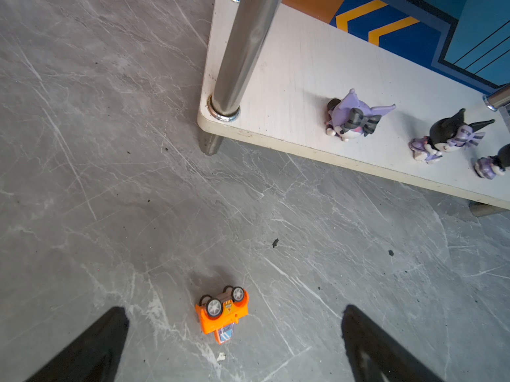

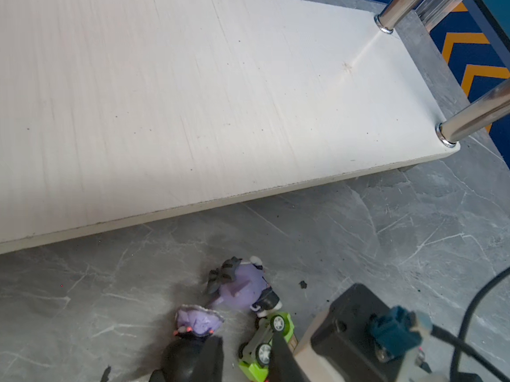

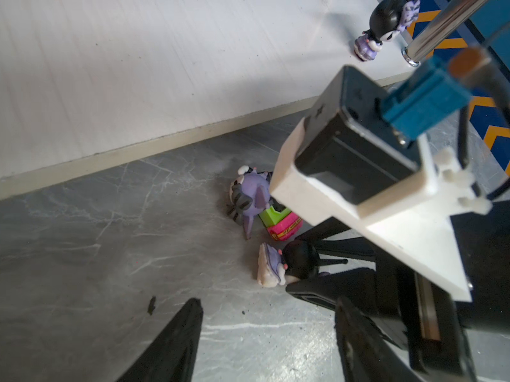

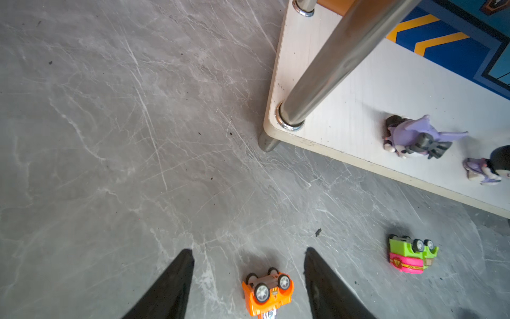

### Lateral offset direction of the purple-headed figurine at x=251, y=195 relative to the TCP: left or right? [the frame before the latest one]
left

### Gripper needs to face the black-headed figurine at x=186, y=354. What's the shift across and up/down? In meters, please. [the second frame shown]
left by 0.036 m and down by 0.089 m

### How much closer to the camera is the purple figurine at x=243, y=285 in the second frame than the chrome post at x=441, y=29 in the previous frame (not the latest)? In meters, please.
0.041 m

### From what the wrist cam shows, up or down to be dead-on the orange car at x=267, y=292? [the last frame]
down

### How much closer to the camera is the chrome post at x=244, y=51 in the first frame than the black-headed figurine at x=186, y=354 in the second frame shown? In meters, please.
0.057 m

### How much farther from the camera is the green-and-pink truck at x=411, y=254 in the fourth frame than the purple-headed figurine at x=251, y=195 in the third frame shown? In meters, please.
0.046 m

